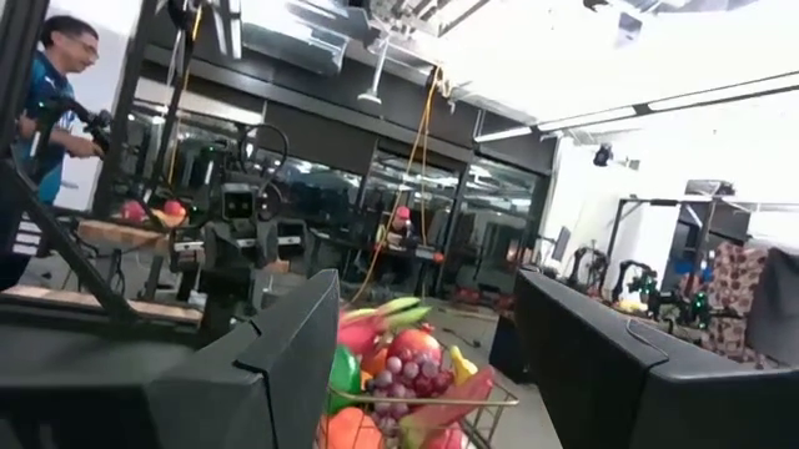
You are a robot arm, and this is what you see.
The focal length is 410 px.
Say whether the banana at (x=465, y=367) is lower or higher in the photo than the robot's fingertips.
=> lower
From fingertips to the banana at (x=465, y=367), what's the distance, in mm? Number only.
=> 380
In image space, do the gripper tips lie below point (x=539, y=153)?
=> yes
